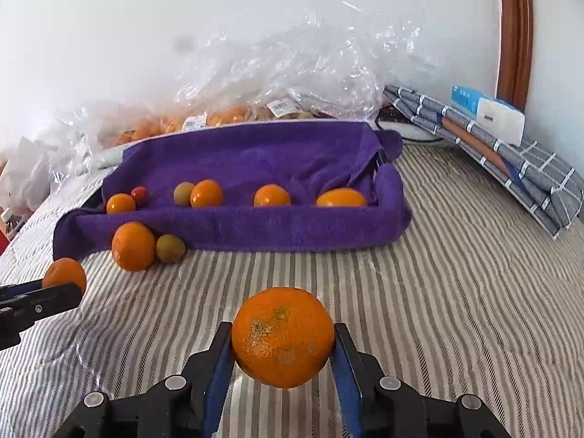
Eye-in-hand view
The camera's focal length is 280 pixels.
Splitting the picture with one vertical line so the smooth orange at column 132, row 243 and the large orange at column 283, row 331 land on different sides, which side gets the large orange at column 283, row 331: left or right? right
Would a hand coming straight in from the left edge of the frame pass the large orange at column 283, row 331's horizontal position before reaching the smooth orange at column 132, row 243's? no
